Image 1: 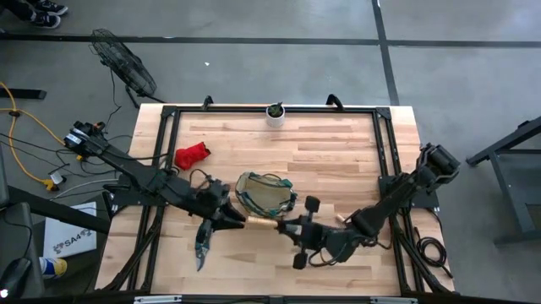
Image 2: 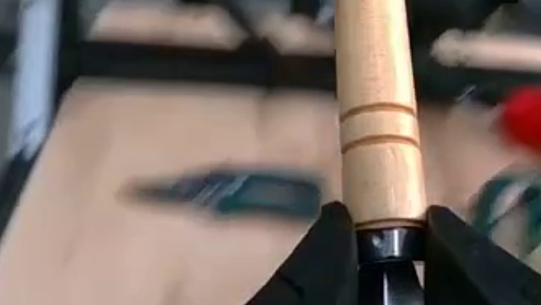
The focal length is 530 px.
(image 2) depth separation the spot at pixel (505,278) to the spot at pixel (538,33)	2.79 meters.
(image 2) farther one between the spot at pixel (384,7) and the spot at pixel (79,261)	The spot at pixel (79,261).
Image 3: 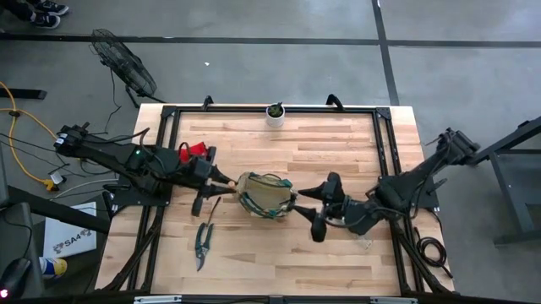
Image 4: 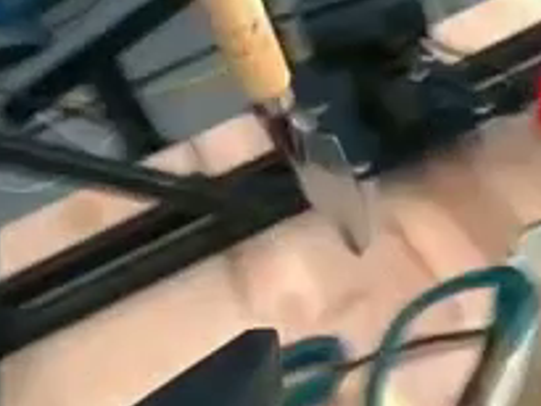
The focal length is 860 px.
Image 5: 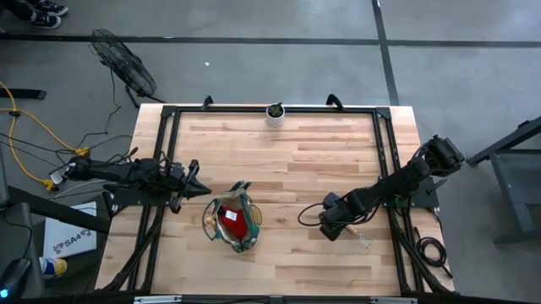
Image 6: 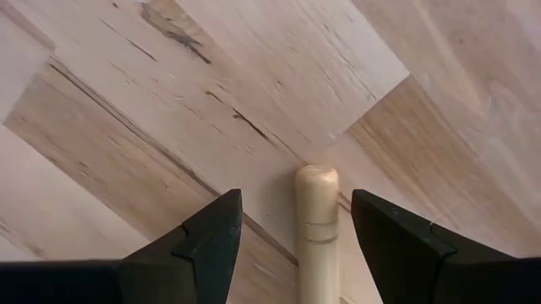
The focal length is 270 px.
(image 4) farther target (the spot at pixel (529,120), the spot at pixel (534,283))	The spot at pixel (529,120).
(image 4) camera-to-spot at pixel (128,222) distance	0.72 meters.
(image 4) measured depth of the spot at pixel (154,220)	0.71 meters.
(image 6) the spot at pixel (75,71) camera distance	0.11 meters.
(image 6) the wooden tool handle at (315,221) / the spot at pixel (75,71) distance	0.11 meters.
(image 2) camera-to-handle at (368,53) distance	0.11 meters.
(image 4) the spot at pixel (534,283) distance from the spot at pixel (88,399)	0.37 meters.
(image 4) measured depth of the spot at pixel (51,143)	0.62 meters.
